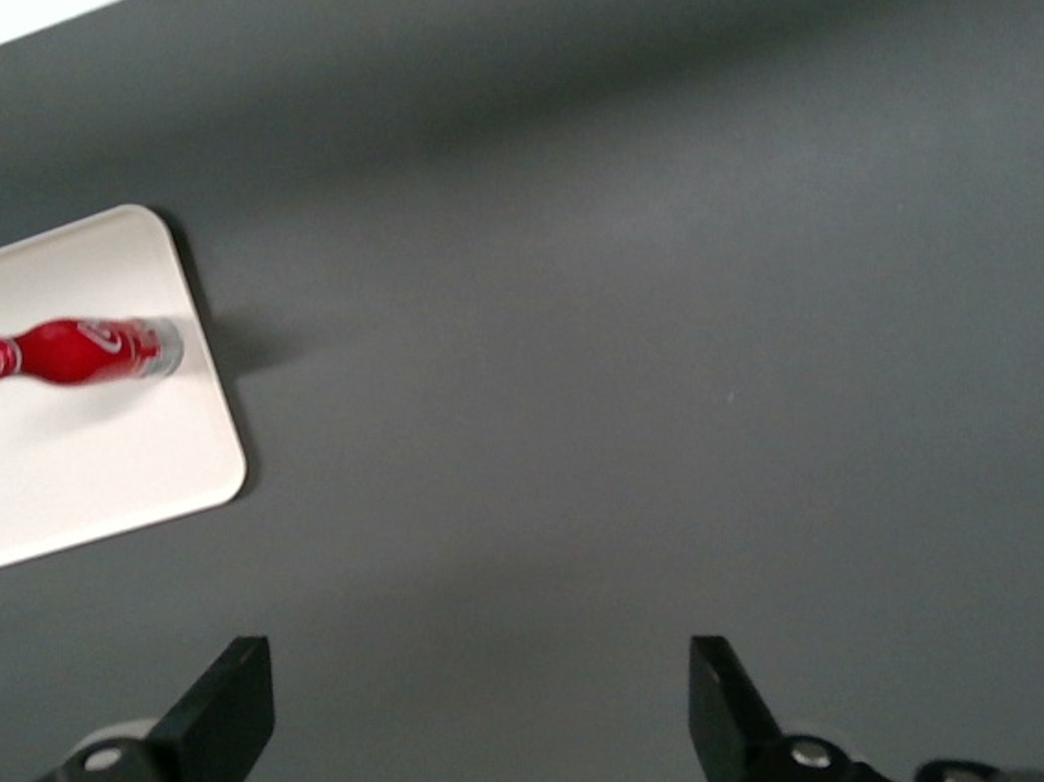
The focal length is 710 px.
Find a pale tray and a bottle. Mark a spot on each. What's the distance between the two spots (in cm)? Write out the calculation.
Pale tray: at (35, 467), depth ≈ 63.8 cm
Bottle: at (69, 349), depth ≈ 48.6 cm
Offset across the image ≈ 15.9 cm
Depth offset = 63.8 - 48.6 = 15.2 cm
Distance = sqrt(offset across the image^2 + depth offset^2) = sqrt(15.9^2 + 15.2^2) = 22.0 cm
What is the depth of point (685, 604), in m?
0.602
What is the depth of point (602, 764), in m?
0.626
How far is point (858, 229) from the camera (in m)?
0.554
